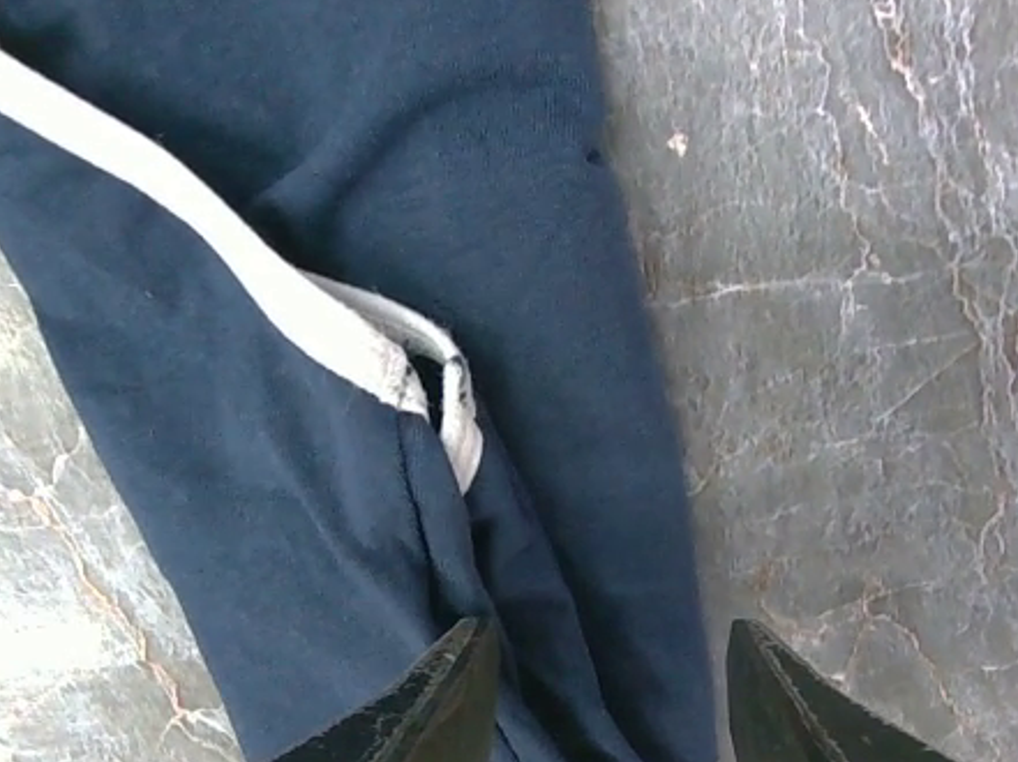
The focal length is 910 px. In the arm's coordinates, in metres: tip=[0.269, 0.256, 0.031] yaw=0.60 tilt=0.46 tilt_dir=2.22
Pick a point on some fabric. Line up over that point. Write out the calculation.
Fabric: at (208, 155)
Going straight down, the gripper lands at: (613, 611)
Offset right in the picture ≈ -0.058 m
Offset up in the picture ≈ 0.075 m
Picture right, in the arm's axes = (cos(yaw), sin(yaw)) = (cos(0.60), sin(0.60)) = (0.825, 0.565)
Picture up, in the arm's axes = (-sin(yaw), cos(yaw)) = (-0.565, 0.825)
Move = offset right × picture right + offset up × picture up = -0.058 × (0.825, 0.565) + 0.075 × (-0.565, 0.825) = (-0.090, 0.029) m
New position = tip + move = (0.269, 0.256) + (-0.090, 0.029) = (0.179, 0.285) m
Distance to move = √((-0.090)² + 0.029²) = 0.095 m
Lined up before the move (within 0.02 m)? 0.095 ≥ 0.02, so no
